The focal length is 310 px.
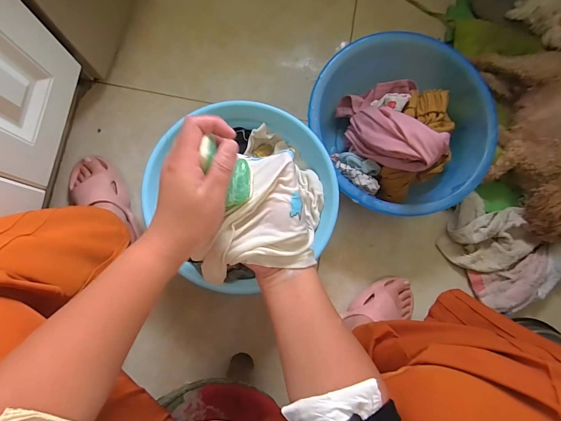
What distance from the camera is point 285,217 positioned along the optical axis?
0.293 metres

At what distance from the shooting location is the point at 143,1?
72.3 centimetres

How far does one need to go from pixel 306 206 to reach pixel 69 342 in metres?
0.415

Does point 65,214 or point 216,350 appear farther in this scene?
point 216,350

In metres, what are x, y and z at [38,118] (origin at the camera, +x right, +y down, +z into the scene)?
(-0.403, -0.153, 0.507)

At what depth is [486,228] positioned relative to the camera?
2.219 feet

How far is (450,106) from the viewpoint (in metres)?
0.688

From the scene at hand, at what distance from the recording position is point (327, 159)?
1.865 ft

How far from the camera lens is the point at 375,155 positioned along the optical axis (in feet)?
1.965

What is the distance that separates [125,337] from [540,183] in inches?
32.38

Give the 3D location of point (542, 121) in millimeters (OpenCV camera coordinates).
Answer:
(559, -189, 663)

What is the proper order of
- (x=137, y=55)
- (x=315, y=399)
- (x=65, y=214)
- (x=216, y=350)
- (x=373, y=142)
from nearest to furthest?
1. (x=315, y=399)
2. (x=65, y=214)
3. (x=373, y=142)
4. (x=216, y=350)
5. (x=137, y=55)

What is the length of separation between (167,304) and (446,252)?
62.7 centimetres

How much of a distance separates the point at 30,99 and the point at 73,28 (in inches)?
8.90

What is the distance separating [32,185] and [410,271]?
75.9 cm

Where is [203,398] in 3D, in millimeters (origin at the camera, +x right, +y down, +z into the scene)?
(-115, 282, 450)

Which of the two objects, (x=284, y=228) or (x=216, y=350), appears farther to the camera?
(x=216, y=350)

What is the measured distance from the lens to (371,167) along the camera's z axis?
597mm

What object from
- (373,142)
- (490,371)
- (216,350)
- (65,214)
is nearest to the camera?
(490,371)

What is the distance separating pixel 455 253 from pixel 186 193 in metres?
0.666

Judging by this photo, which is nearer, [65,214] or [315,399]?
[315,399]

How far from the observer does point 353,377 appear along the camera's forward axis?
0.275 metres

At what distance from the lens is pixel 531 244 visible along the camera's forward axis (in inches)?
28.32
